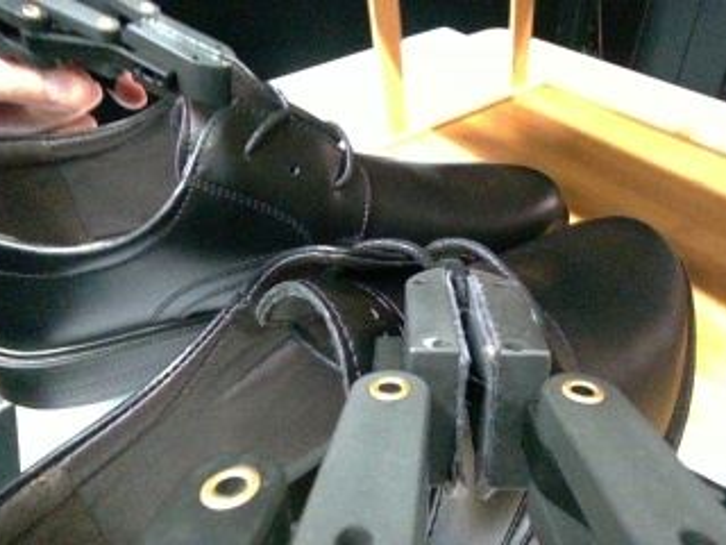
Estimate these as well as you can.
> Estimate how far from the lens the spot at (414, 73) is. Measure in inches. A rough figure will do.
21 in
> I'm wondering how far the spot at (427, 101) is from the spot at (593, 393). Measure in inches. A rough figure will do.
18 in
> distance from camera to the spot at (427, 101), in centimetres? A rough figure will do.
47 cm
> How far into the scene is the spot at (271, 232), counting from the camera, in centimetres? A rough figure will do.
18 cm
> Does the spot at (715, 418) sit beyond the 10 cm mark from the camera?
Yes
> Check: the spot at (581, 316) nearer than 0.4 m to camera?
Yes
